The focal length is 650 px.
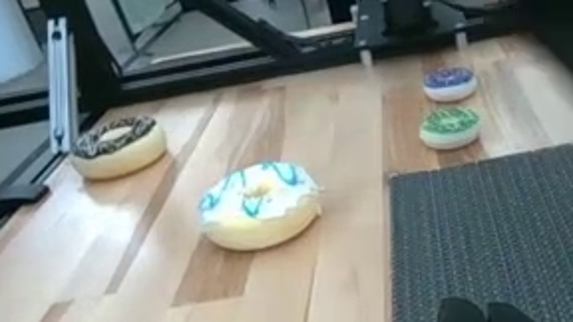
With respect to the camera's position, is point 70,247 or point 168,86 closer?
point 70,247

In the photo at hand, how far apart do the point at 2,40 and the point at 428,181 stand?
140.19 inches

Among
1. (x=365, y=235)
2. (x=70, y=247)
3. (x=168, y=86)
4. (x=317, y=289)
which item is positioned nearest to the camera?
(x=317, y=289)

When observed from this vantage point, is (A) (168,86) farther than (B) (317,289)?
Yes

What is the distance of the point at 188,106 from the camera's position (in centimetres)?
76.8

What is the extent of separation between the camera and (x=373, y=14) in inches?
31.33

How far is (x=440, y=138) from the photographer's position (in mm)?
503

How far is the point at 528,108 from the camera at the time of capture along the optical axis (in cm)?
53.8

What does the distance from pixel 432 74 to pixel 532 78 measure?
0.313 feet

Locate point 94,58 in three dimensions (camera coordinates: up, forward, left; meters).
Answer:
(0.114, 0.811, 0.211)

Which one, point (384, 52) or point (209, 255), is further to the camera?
point (384, 52)

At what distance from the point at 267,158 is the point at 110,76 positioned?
12.63 inches

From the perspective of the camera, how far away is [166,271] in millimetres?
454

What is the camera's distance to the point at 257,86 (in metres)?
0.768

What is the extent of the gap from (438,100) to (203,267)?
27.2 centimetres

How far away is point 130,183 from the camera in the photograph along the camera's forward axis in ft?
1.979

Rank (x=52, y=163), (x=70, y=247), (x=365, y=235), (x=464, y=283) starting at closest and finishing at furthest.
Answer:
(x=464, y=283)
(x=365, y=235)
(x=70, y=247)
(x=52, y=163)

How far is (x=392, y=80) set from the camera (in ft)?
2.238

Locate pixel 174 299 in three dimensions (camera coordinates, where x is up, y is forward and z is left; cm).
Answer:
(-8.6, 42.1, 6.8)

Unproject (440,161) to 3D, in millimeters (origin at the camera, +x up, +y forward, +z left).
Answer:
(0, 491, -118)

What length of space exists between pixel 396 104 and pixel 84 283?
0.315m

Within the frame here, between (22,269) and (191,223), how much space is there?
0.123 m

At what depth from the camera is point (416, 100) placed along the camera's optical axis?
61.4 centimetres
